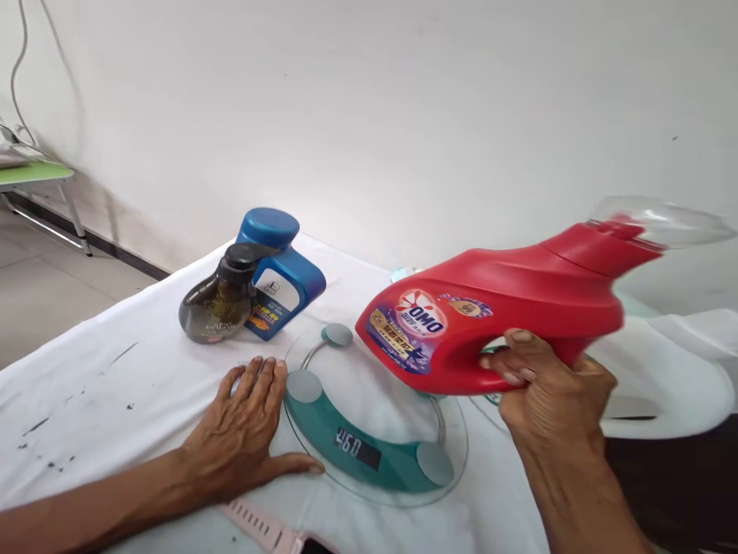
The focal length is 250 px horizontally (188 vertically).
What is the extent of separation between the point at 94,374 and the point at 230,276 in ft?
0.727

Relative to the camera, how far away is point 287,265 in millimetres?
250

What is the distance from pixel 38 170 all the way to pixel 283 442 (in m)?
1.210

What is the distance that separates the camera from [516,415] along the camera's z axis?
0.937 feet

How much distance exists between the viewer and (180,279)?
0.329 metres

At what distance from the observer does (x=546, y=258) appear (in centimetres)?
26.6

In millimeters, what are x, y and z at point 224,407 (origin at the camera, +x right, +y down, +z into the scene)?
(-150, 189, 235)

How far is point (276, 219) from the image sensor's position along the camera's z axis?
231 millimetres

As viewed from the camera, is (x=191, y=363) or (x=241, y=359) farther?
(x=241, y=359)

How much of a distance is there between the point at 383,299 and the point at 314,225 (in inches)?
16.63

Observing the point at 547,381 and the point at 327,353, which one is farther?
the point at 327,353

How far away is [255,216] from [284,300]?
0.417 feet

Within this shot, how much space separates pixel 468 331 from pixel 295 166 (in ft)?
2.161

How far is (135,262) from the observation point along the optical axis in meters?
0.882

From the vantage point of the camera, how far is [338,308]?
0.488 meters

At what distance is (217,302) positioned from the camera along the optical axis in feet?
0.677

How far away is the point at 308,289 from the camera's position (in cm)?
25.9

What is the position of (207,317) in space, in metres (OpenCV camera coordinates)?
(-0.158, 0.056, 0.214)

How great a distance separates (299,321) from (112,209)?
0.986 meters

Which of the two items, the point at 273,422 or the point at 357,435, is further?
the point at 357,435

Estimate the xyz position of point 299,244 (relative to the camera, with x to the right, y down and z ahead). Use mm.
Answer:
(-164, -106, 592)

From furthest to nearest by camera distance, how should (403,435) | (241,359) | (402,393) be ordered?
(402,393) → (403,435) → (241,359)

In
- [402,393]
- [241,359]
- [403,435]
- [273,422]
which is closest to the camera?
[273,422]
